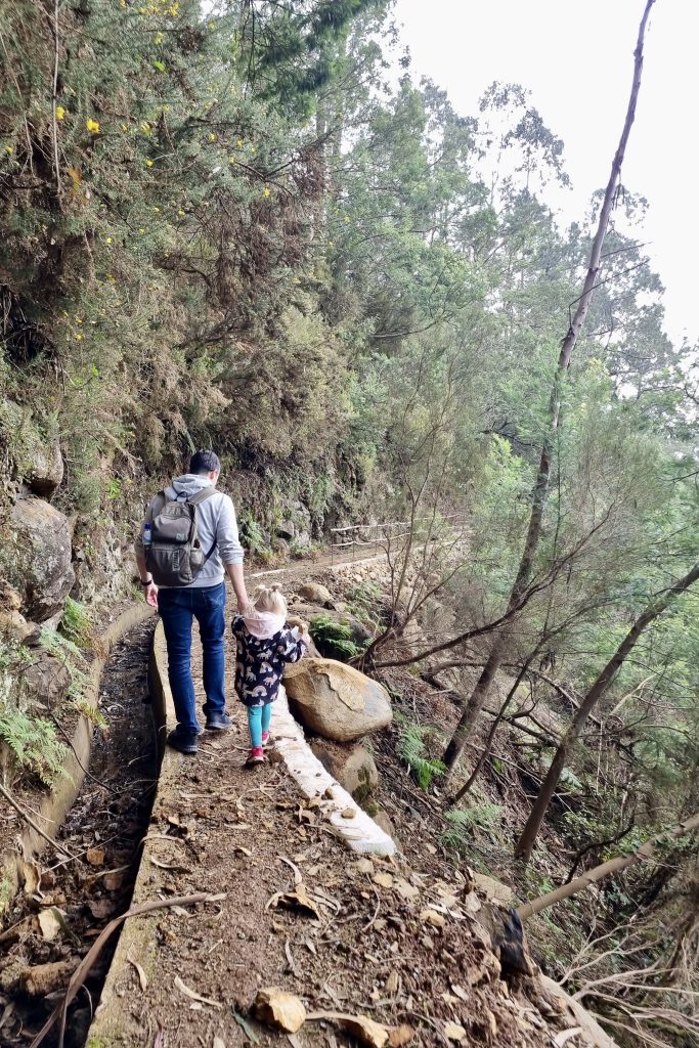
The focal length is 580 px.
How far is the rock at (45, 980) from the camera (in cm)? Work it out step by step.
Edge pixels: (19, 979), (76, 967)
Actual size ≈ 26.0 cm
Apparent size = sqrt((76 - 19)^2 + (979 - 967)^2) = 58 px
Depth = focal length * actual size / apparent size = 580 * 26.0 / 58 = 260.0 cm
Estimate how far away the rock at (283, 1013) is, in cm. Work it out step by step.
Edge pixels: (255, 996), (304, 1022)
Actual size ≈ 21.9 cm
Apparent size = sqrt((304 - 255)^2 + (1022 - 996)^2) = 55 px
Depth = focal length * actual size / apparent size = 580 * 21.9 / 55 = 230.9 cm
